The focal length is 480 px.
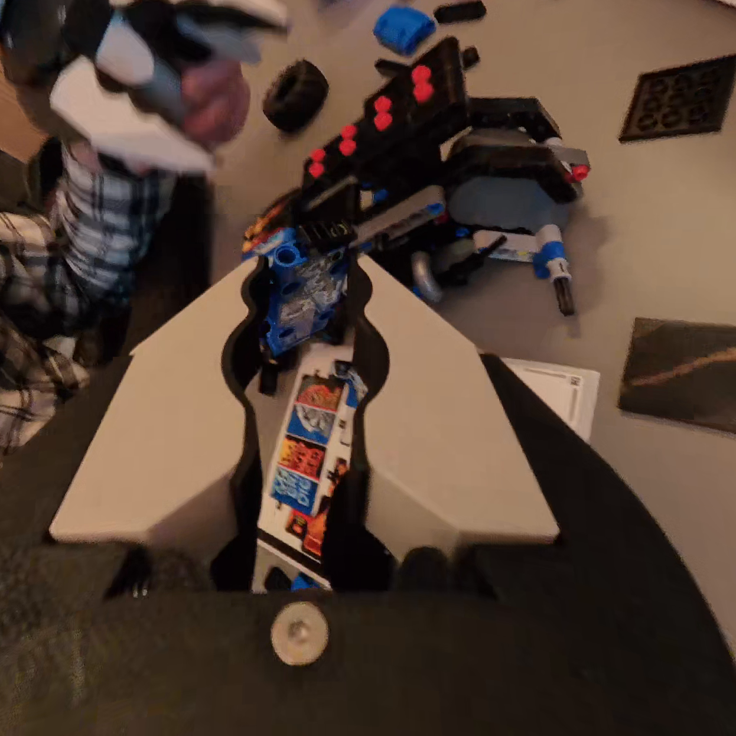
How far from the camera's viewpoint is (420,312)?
0.355ft

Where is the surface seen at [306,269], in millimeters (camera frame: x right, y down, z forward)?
(-20, -31, 138)

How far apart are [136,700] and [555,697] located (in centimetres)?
4.0

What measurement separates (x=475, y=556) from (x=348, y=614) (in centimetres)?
2.0

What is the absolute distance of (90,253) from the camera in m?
0.40

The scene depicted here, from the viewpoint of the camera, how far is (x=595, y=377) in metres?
0.18

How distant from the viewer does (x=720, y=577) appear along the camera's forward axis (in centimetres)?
14.7

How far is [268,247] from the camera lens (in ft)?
0.47

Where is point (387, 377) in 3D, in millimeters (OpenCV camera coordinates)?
(3, 0, 91)

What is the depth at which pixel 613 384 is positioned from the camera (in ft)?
0.57

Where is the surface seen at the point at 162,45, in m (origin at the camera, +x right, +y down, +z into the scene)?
(-0.105, -0.165, 0.209)

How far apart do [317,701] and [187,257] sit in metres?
0.37

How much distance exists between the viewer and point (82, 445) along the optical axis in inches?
2.81

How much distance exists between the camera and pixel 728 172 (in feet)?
0.57

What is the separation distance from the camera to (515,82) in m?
0.24
